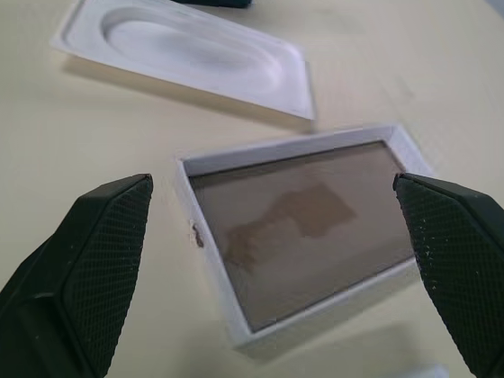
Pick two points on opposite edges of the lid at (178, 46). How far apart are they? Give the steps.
Real span ≈ 18.3 cm
Edge pixels: (70, 10), (309, 90)
Span in the image = √((309 - 70)² + (90 - 10)²) = 252 px
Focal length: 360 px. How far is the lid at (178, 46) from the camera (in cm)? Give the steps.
Depth = focal length × real span / span in the image = 360 × 18.3 / 252 = 26.1 cm
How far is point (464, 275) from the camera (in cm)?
7.1
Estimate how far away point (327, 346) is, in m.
0.17
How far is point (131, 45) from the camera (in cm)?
24.8
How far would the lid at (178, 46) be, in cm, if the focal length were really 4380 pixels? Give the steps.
Depth = focal length × real span / span in the image = 4380 × 18.3 / 252 = 318.1 cm
